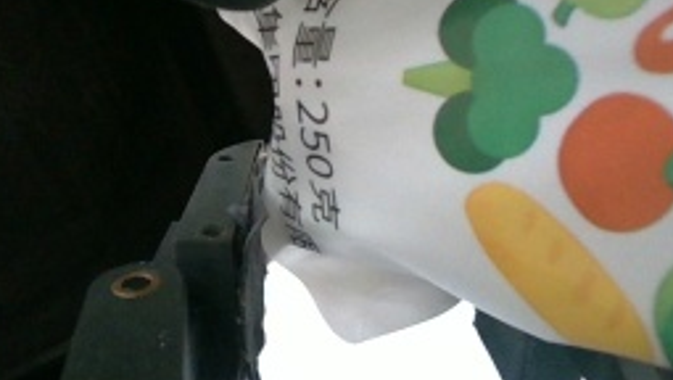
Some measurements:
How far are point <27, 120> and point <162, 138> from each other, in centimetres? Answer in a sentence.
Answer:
The estimated distance from point <162, 138> to point <27, 120> is 28.4cm.
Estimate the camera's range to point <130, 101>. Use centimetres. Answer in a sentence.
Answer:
Looking through the camera, point <130, 101> is about 117.1cm away.
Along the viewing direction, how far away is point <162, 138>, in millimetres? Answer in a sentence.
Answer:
Point <162, 138> sits 1235mm from the camera.
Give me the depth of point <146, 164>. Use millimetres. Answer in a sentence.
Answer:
Relative to the camera, point <146, 164> sits at a depth of 1206mm.
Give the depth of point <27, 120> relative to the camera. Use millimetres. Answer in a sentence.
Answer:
The estimated depth of point <27, 120> from the camera is 1020mm.
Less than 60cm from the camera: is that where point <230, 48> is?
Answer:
No
